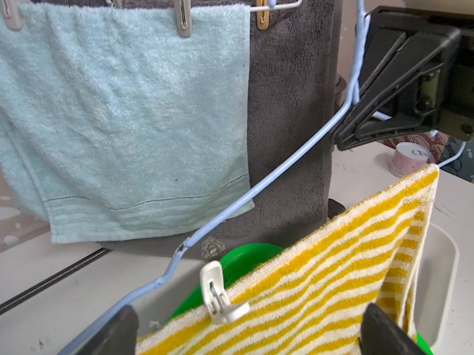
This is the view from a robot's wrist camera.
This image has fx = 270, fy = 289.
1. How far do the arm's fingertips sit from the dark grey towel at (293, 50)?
About 27.7 cm.
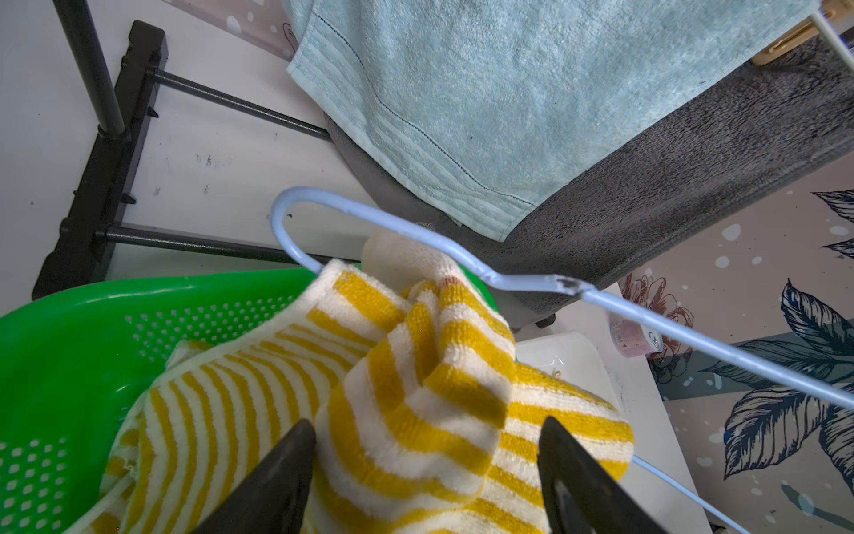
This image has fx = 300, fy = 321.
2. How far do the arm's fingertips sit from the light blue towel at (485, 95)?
About 25.5 cm.
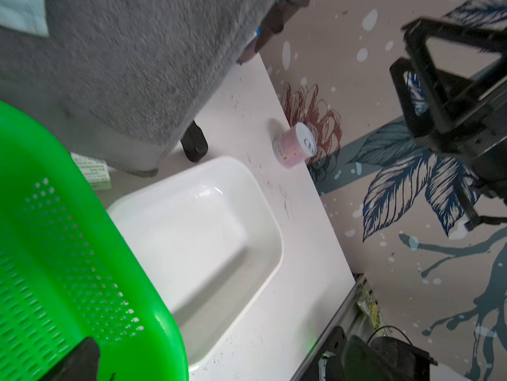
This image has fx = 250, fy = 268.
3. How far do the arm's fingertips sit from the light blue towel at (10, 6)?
About 22.1 cm.
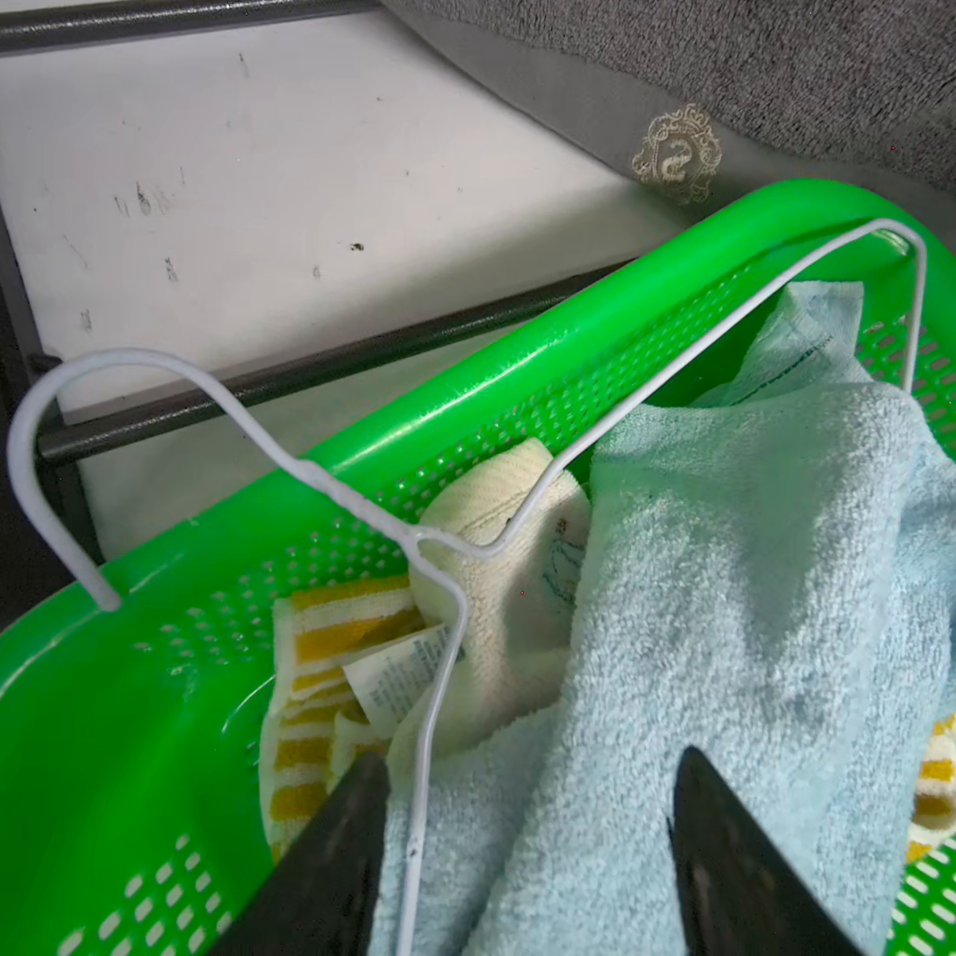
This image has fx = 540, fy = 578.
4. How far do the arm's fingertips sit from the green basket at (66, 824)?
About 13.6 cm.
